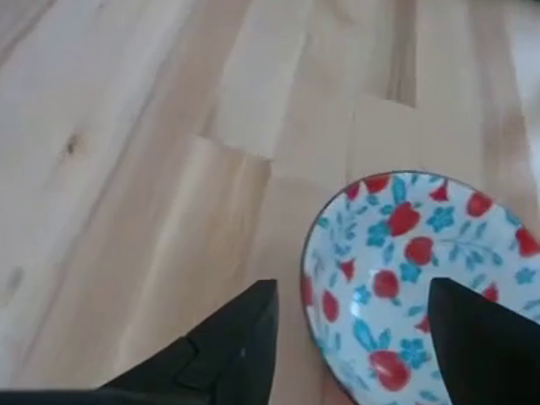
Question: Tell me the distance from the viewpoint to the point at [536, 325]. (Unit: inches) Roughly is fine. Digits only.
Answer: 3

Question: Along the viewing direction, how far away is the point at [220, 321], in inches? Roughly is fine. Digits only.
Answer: 3

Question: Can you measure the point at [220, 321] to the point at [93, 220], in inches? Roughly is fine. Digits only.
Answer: 6

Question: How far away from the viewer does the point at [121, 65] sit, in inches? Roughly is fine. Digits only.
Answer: 11

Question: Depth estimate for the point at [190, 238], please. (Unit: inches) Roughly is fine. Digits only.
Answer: 9

